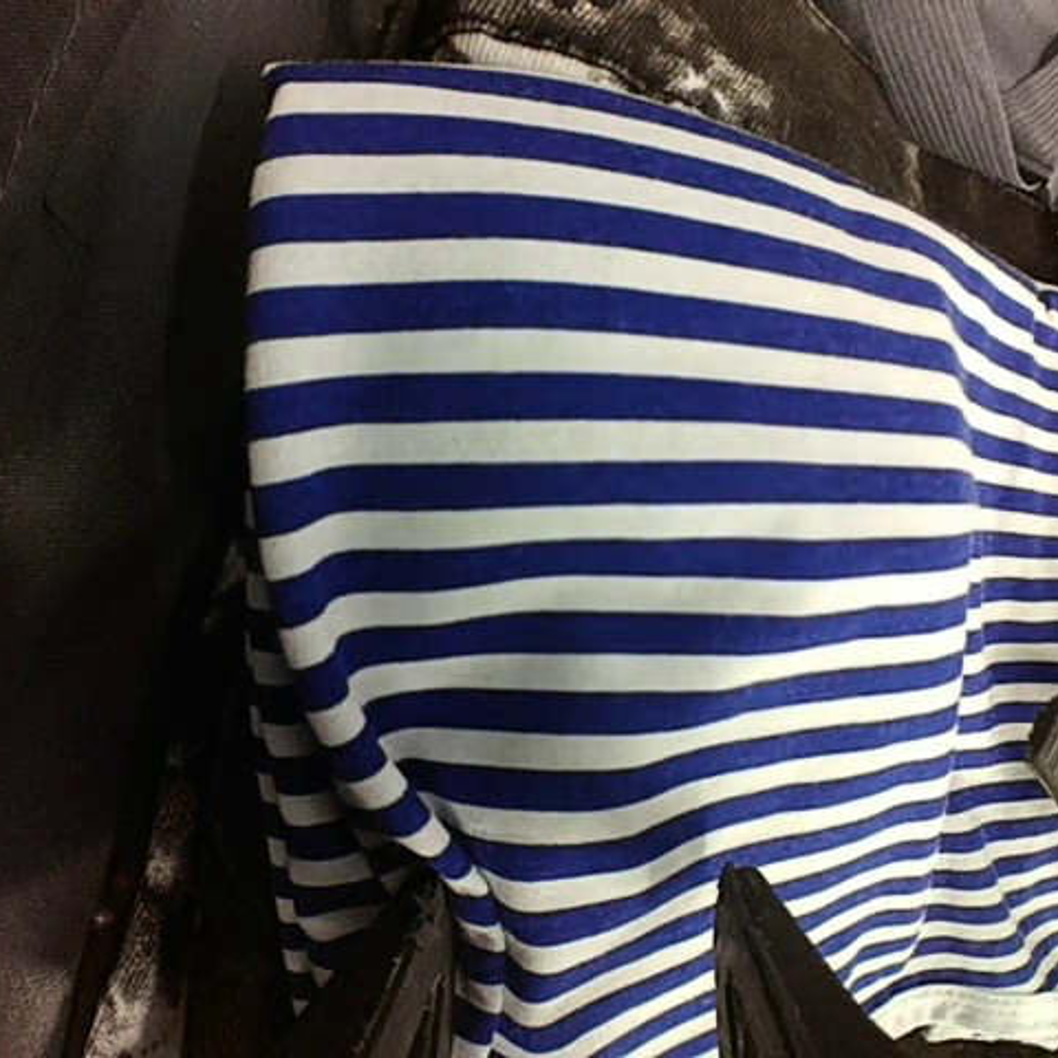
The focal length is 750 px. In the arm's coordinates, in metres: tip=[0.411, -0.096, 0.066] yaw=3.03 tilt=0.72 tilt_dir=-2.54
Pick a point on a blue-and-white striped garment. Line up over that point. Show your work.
Blue-and-white striped garment: pixel (702, 508)
Going straight down, the gripper lands at: (587, 903)
Error right in the picture ≈ 0.010 m
Error up in the picture ≈ 0.053 m
Picture right, in the arm's axes = (cos(yaw), sin(yaw)) = (cos(3.03), sin(3.03)) = (-0.994, 0.111)
Picture up, in the arm's axes = (-sin(yaw), cos(yaw)) = (-0.111, -0.994)
Move = error right × picture right + error up × picture up = 0.010 × (-0.994, 0.111) + 0.053 × (-0.111, -0.994) = (-0.016, -0.052) m
Target = tip + move = (0.411, -0.096) + (-0.016, -0.052) = (0.395, -0.148) m
Distance to move = √((-0.016)² + (-0.052)²) = 0.054 m
Lined up to begin with (within 0.02 m)? 0.054 ≥ 0.02, so no
